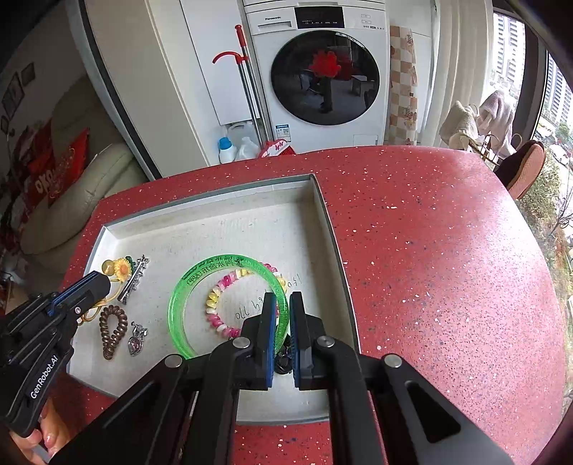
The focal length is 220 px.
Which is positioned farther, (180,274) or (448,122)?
(448,122)

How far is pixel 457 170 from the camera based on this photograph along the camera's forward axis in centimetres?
23.4

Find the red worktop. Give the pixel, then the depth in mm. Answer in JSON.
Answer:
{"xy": [430, 250], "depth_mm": 180}

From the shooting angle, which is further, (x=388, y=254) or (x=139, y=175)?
(x=139, y=175)

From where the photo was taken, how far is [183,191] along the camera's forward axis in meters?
0.295

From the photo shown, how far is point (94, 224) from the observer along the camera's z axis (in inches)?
12.08

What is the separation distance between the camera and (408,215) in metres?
0.207

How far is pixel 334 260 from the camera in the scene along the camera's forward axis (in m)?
0.161

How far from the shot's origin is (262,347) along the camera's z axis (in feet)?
0.246

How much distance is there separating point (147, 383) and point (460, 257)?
0.256 m

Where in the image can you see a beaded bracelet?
[212,303]

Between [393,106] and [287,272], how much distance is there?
113.9 cm

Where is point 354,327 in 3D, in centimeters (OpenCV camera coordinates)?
(4.6, 5.2, 12.5)

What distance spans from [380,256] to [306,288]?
76 mm

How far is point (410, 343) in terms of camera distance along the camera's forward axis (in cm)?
13.9

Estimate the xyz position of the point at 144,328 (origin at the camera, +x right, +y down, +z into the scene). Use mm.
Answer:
(-133, 82, 174)

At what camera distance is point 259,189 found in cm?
22.2

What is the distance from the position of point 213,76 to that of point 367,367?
1.130 m

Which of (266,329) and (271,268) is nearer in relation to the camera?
(266,329)

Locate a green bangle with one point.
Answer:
[186,286]
